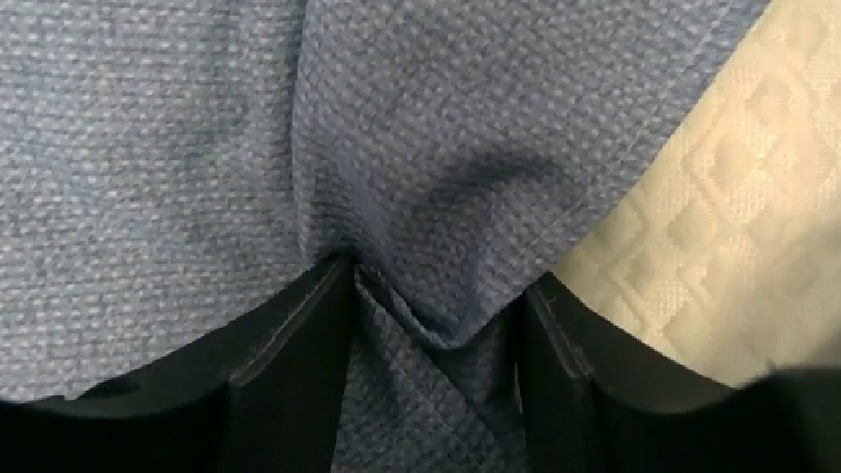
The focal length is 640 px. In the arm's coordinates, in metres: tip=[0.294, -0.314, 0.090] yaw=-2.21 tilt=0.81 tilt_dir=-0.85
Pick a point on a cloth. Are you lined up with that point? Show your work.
Cloth: at (266, 31)
Going straight down, the gripper lands at: (436, 255)
Offset right in the picture ≈ -0.037 m
Offset up in the picture ≈ 0.048 m
Picture right, in the arm's axes = (cos(yaw), sin(yaw)) = (cos(-2.21), sin(-2.21)) = (-0.597, -0.803)
Picture up, in the arm's axes = (-sin(yaw), cos(yaw)) = (0.803, -0.597)
Move = offset right × picture right + offset up × picture up = -0.037 × (-0.597, -0.803) + 0.048 × (0.803, -0.597) = (0.061, 0.001) m
New position = tip + move = (0.294, -0.314) + (0.061, 0.001) = (0.355, -0.313) m
Length of the move = √(0.061² + 0.001²) = 0.061 m
Lined up (within 0.02 m)? 0.061 ≥ 0.02, so no
